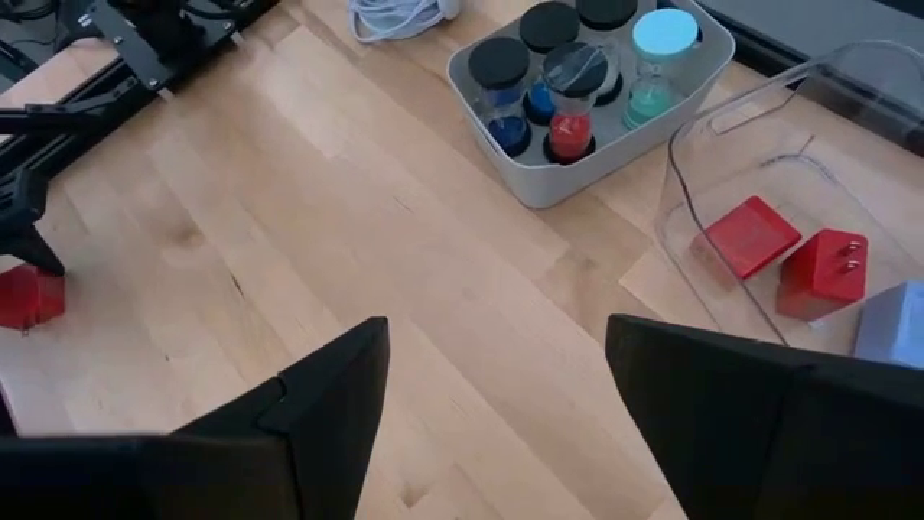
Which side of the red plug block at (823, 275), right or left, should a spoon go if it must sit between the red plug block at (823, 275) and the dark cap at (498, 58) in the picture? left
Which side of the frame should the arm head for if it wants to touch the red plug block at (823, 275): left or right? right
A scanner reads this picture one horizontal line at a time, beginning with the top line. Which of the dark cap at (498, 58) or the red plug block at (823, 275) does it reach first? the dark cap
